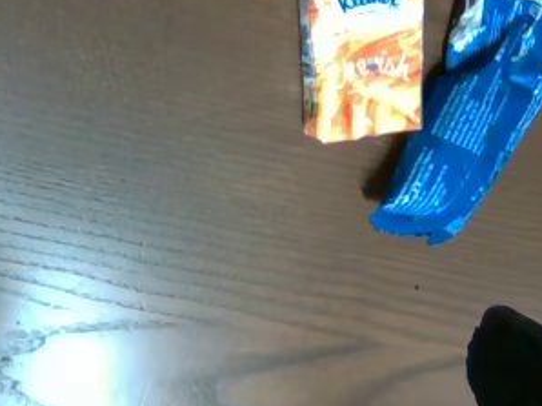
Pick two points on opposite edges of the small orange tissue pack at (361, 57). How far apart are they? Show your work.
Physical size ≈ 5.5 cm
Edges: (303, 60), (421, 55)
Apparent size = √((421 - 303)² + (60 - 55)²) = 118 px
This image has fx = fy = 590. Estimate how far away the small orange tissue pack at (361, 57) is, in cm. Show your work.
Depth = focal length · physical size / apparent size = 590 · 5.5 / 118 = 27.5 cm
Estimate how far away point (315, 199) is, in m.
0.310
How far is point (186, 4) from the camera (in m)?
0.274
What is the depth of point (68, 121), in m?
0.275
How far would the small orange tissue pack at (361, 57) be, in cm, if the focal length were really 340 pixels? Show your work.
Depth = focal length · physical size / apparent size = 340 · 5.5 / 118 = 15.8 cm
